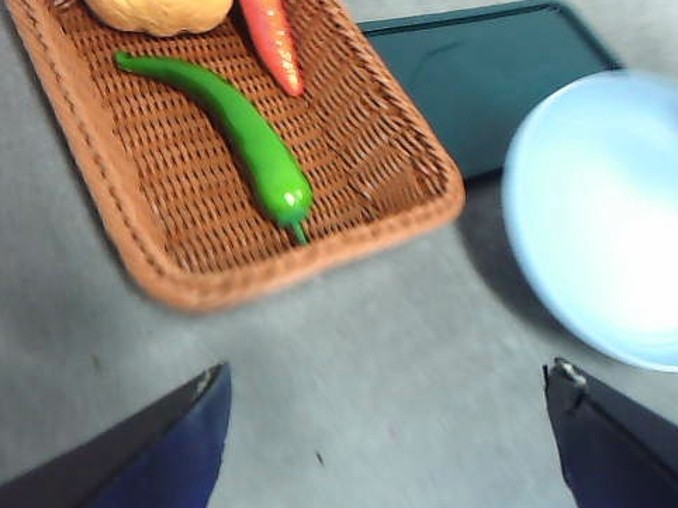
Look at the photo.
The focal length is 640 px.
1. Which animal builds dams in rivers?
Beavers build dams in rivers and streams.
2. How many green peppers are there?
There is one green pepper.
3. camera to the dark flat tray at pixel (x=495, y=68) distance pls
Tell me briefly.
Roughly 54cm from the viewpoint.
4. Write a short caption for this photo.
A woven basket of colourful produce sits on a grey surface beside a pale round dish and a dark flat object.
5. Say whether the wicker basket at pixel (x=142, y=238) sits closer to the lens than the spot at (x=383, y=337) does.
yes
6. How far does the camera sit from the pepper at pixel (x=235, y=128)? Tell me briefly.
About 38cm from the camera.
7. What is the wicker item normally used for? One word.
Storage
